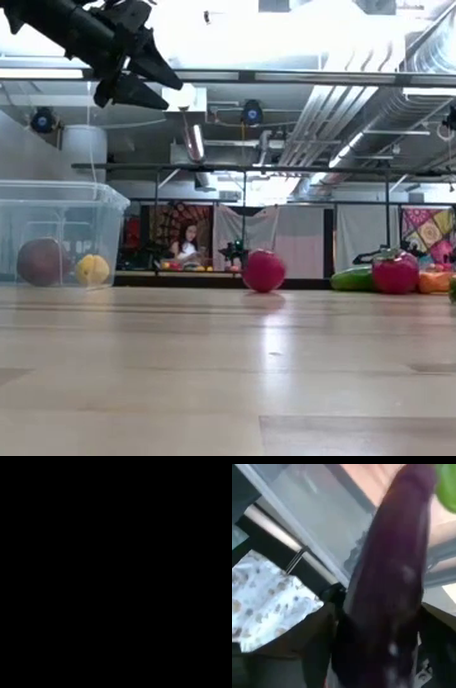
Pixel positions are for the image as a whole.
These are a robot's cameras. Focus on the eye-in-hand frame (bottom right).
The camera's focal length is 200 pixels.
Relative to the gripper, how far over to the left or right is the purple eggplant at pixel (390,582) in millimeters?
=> right: 2
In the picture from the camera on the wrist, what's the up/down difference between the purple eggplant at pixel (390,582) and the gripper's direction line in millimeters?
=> up: 24
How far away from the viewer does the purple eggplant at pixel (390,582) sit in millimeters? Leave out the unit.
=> 84
